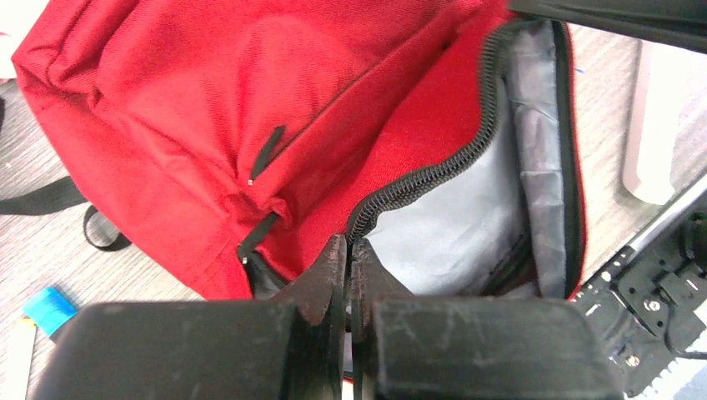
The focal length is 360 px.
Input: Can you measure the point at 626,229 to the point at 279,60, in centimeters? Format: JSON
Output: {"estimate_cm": 35.2}
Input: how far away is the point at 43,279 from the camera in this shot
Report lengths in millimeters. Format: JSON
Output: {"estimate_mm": 301}
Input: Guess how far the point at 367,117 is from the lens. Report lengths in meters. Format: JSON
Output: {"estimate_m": 0.278}
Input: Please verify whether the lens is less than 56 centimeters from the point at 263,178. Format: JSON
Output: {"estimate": true}
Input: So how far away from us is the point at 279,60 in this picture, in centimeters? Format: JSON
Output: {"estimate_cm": 26.7}
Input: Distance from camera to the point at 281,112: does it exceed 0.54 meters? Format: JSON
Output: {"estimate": false}
